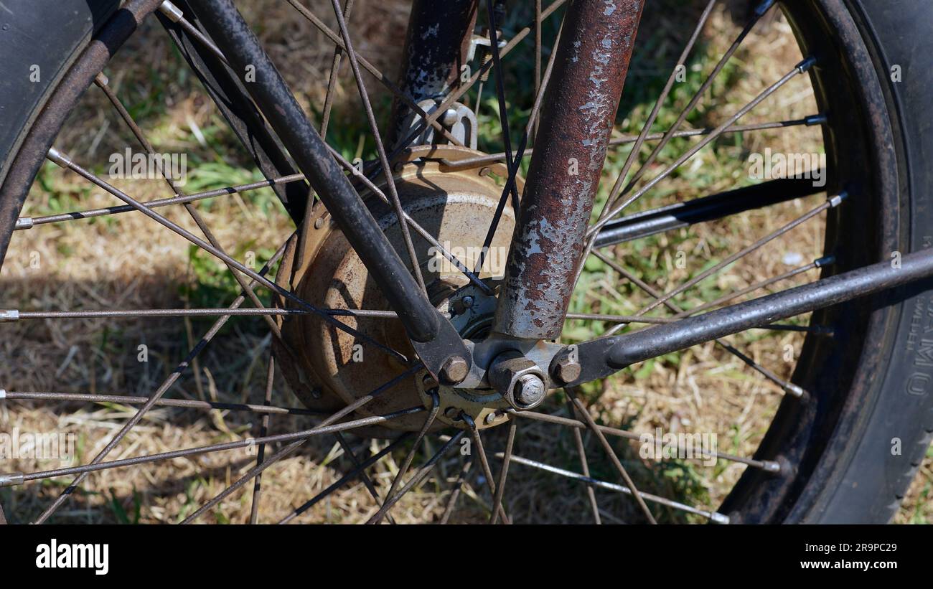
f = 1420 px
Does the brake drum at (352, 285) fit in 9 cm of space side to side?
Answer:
no
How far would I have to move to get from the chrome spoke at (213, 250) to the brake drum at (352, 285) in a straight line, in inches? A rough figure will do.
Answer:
About 3 in, straight-line.
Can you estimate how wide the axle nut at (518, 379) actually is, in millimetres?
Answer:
About 31 mm.
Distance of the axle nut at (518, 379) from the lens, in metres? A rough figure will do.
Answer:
Roughly 0.70 m.
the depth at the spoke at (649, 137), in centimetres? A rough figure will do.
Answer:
The spoke at (649, 137) sits about 83 cm away.
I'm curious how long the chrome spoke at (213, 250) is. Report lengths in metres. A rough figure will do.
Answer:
Best guess, 0.21 m.
